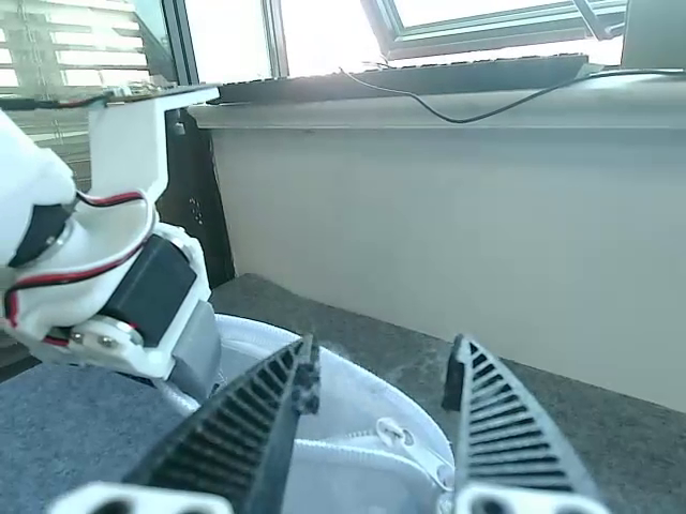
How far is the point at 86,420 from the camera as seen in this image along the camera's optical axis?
1.585 ft

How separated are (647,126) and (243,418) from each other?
1.072 feet

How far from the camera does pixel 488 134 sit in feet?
1.332

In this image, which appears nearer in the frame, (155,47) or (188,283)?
(188,283)

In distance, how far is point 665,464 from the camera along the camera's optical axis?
365mm

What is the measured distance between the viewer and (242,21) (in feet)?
2.019

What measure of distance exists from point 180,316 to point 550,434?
138 millimetres

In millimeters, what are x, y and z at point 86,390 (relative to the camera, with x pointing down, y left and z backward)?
(146, 296, -533)

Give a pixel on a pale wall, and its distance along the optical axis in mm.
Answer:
(482, 225), 449 mm

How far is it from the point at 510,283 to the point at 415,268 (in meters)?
0.105

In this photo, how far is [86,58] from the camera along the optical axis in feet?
1.744

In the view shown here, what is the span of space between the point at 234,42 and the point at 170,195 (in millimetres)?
210

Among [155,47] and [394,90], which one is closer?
[394,90]

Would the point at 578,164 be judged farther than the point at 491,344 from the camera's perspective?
No

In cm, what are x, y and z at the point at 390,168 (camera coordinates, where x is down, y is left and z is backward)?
(-8.9, -3.5, -48.1)

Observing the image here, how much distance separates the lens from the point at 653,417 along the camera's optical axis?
0.413 meters

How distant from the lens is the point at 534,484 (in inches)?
3.04

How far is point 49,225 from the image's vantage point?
14.4cm
